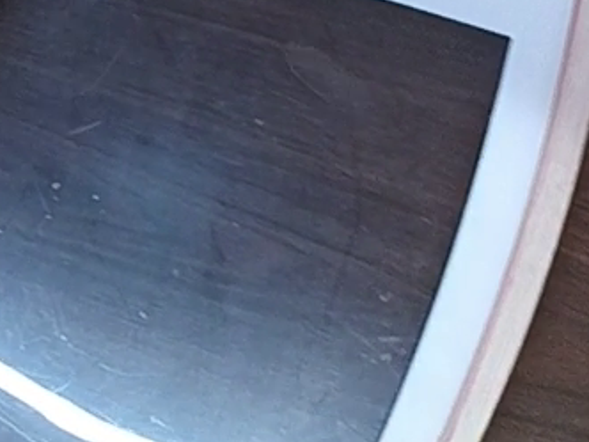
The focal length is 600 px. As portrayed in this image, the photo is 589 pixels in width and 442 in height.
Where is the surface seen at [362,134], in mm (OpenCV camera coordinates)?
(30, -37, 260)

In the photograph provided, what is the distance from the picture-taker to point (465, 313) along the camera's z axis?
10.14 inches

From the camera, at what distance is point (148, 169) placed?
26.9cm

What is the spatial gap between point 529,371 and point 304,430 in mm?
107

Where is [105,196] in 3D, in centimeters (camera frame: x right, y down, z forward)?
(-8.8, -1.1, 27.1)

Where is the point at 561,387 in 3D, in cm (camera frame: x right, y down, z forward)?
(12.7, 7.9, 26.0)

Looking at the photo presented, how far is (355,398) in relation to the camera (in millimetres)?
266

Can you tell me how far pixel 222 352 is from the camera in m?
0.271

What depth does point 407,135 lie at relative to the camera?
0.259 m

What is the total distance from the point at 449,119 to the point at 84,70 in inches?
6.74

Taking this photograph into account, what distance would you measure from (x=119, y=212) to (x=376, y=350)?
0.133 meters

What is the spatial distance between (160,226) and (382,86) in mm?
118

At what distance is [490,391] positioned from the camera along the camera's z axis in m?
0.255

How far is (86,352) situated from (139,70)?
139 millimetres

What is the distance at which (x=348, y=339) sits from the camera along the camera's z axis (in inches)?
10.46

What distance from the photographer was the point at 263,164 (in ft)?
0.868

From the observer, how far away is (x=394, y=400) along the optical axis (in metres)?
0.264

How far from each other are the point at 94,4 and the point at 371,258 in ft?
0.580
